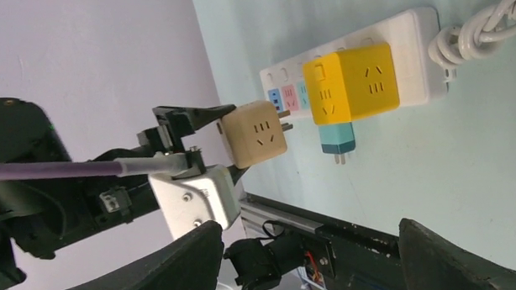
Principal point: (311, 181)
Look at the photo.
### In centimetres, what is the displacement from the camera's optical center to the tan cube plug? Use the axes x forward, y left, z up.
(36.5, 5.9, 5.3)

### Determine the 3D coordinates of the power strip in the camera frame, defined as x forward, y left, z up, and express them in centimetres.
(29.7, -8.1, 12.4)

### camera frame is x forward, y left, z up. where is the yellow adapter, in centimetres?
(30.0, -3.4, 8.2)

